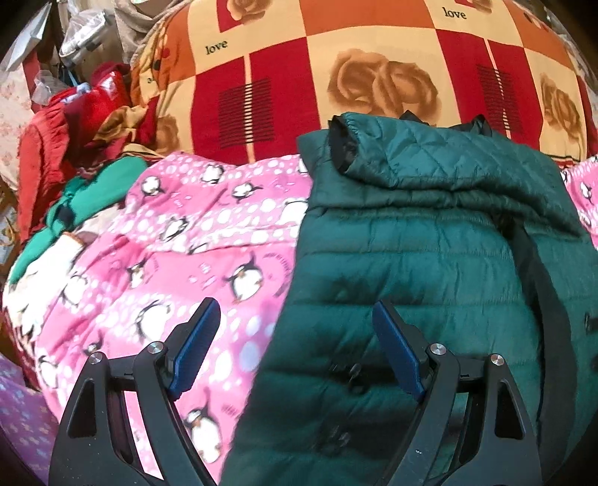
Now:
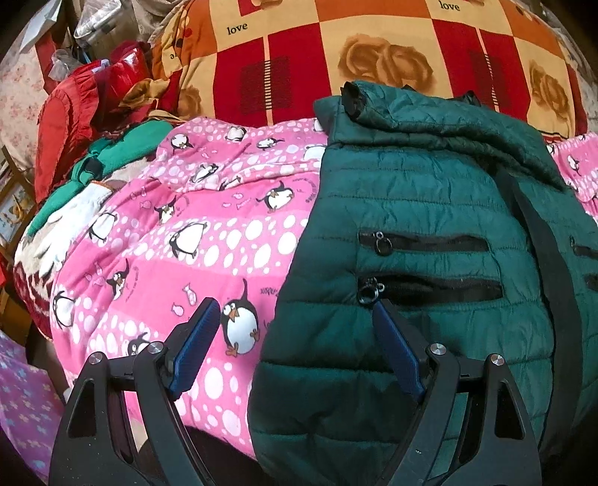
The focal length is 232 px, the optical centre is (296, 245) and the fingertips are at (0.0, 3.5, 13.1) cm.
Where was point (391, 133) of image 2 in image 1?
[388, 192]
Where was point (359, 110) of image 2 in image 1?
[348, 162]
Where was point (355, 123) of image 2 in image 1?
[344, 177]
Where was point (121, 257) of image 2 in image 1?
[95, 325]
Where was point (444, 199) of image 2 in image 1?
[449, 300]
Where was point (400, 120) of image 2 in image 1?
[400, 175]
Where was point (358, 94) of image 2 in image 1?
[348, 136]
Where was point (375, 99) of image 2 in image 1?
[368, 145]
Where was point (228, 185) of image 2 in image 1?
[196, 249]
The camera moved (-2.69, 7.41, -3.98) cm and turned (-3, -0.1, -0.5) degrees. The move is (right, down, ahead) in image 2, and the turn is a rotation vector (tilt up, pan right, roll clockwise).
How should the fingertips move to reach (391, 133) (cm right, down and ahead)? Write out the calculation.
Same point in image 1: (388, 192)
Lens distortion: too large to triangulate
Estimated depth ~ 23.5 cm
Right of the camera ~ 11.3 cm
Down from the camera ~ -13.3 cm
From the fingertips = (right, down, depth) - fingertips = (11.3, -13.3, 23.5) - (0.0, 3.5, 13.1) = (11.3, -16.8, 10.4) cm
Between the fingers? no
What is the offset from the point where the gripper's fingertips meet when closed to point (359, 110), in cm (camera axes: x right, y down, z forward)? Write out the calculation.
Same point in image 1: (348, 162)
Lens distortion: too large to triangulate
Estimated depth ~ 23.7 cm
Right of the camera ~ 7.6 cm
Down from the camera ~ -16.2 cm
From the fingertips = (right, down, depth) - fingertips = (7.6, -16.2, 23.7) - (0.0, 3.5, 13.1) = (7.6, -19.7, 10.6) cm
Between the fingers? no
